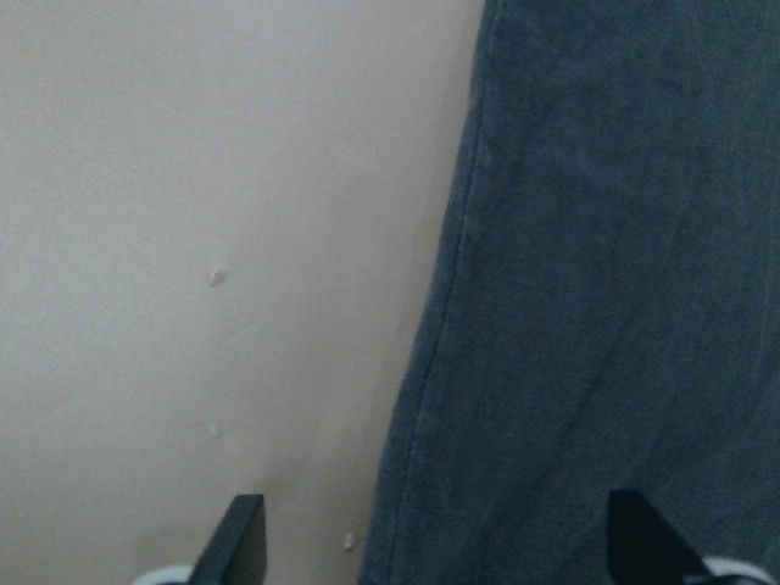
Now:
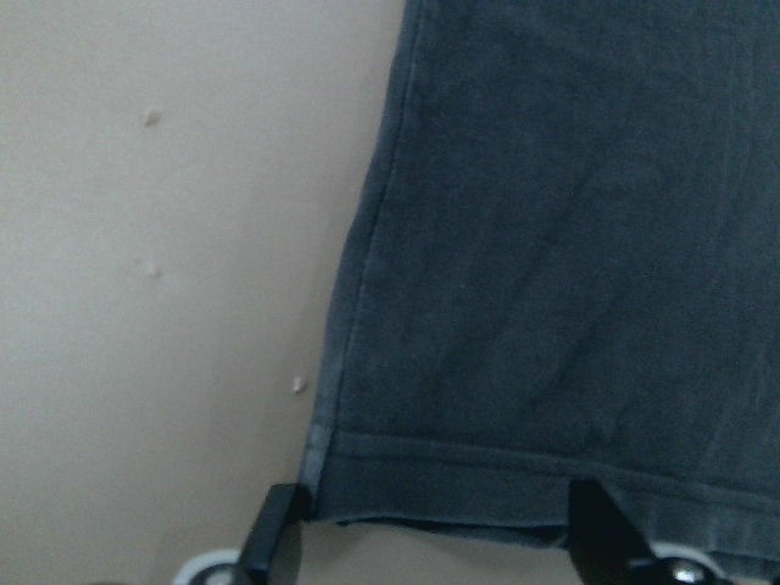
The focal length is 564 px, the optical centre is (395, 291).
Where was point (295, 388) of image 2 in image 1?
[346, 544]
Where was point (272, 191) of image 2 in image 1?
[329, 347]
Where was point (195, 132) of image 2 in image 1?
[258, 292]
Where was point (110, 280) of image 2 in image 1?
[175, 444]
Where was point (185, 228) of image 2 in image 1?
[247, 388]
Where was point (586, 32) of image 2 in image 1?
[632, 169]
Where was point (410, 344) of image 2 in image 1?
[459, 498]
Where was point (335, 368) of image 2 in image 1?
[387, 526]
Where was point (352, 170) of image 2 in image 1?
[405, 321]
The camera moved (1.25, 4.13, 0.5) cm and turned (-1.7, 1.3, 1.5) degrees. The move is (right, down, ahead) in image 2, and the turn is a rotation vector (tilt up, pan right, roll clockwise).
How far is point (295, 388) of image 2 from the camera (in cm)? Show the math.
In image 1: (346, 544)
Lens distortion: small
Without the rotation = (346, 544) rotated by (1.7, -1.3, -1.5) degrees = (340, 526)
Disparity in y = 526 - 388 = 138 px
Pixels from centre = 526 - 291 = 235 px
Depth = (focal length * move down - pixels from centre * move ahead) / disparity = (564 * 4.13 - 235 * 0.5) / 138 = (2329.32 - 117.5) / 138 = 2211.82 / 138 = 16.0 cm
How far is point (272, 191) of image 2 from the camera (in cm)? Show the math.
In image 1: (329, 347)
Lens distortion: small
Without the rotation = (329, 347) rotated by (1.7, -1.3, -1.5) degrees = (317, 332)
Disparity in y = 332 - 191 = 141 px
Pixels from centre = 332 - 291 = 41 px
Depth = (focal length * move down - pixels from centre * move ahead) / disparity = (564 * 4.13 - 41 * 0.5) / 141 = (2329.32 - 20.5) / 141 = 2308.82 / 141 = 16.4 cm
